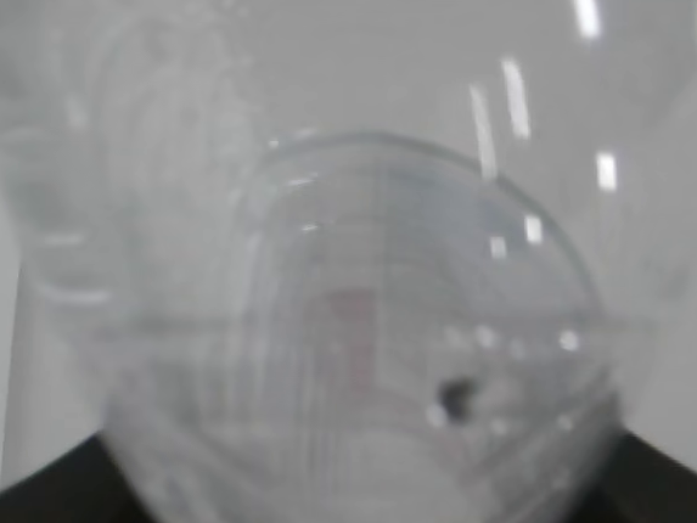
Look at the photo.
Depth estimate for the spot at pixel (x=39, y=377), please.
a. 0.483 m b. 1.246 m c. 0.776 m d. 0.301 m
a
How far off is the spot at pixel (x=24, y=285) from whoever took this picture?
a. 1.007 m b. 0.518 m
b
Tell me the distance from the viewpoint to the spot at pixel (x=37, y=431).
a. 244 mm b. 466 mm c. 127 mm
b
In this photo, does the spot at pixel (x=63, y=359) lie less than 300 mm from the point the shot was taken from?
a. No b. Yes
a
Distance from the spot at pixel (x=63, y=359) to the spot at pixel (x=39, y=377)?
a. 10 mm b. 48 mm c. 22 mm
c
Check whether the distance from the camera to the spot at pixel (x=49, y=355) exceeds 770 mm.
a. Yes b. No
b
